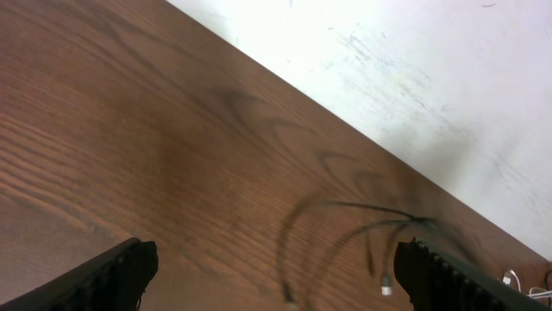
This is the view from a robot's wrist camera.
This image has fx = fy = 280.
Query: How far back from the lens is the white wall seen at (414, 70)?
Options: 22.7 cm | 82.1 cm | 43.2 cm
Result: 43.2 cm
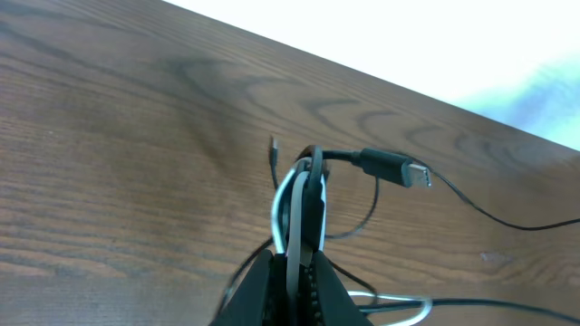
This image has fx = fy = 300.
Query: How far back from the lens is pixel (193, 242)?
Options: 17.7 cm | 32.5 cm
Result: 32.5 cm
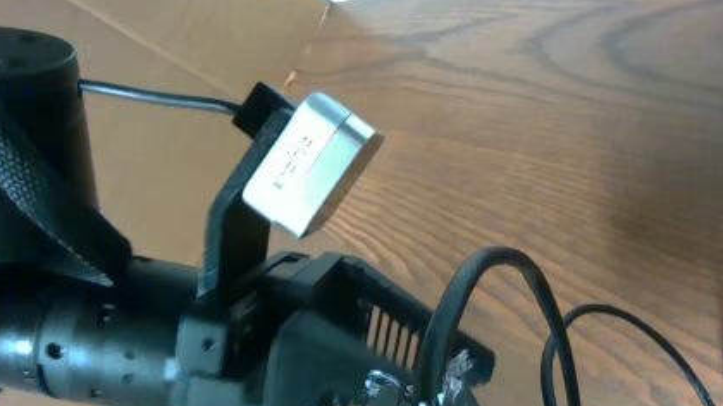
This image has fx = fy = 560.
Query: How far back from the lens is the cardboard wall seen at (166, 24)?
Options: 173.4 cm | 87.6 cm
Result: 87.6 cm
